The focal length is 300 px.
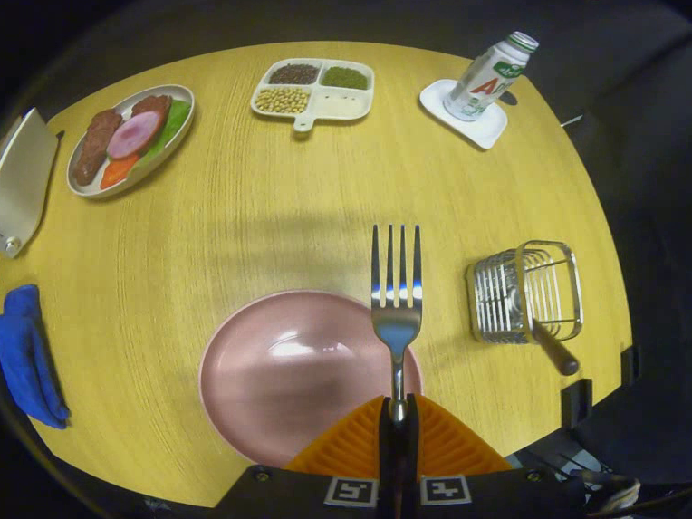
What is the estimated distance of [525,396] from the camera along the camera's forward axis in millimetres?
274

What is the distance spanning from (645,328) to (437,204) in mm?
813

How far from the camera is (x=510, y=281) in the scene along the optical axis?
0.253 meters

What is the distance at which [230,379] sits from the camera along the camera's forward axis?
0.785 ft

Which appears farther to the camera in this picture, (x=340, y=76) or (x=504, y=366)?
(x=340, y=76)

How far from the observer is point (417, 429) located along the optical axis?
94 millimetres

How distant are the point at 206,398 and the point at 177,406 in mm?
58

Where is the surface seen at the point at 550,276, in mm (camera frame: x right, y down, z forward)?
(269, 21, 327)

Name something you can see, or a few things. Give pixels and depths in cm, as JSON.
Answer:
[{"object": "round wooden table", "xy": [269, 218], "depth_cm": 30.0}]

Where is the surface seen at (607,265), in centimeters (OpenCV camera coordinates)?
(43.5, 0.0, 35.9)

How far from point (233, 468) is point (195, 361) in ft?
0.449

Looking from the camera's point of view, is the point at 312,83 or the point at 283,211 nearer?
the point at 283,211

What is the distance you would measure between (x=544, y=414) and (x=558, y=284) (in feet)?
0.679

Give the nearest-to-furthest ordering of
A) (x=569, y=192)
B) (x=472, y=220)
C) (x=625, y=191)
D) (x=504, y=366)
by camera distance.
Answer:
1. (x=504, y=366)
2. (x=472, y=220)
3. (x=569, y=192)
4. (x=625, y=191)

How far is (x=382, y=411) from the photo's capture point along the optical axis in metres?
0.114

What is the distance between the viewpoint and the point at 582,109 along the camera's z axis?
0.560m

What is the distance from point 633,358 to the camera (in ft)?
0.994

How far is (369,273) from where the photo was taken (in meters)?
0.295
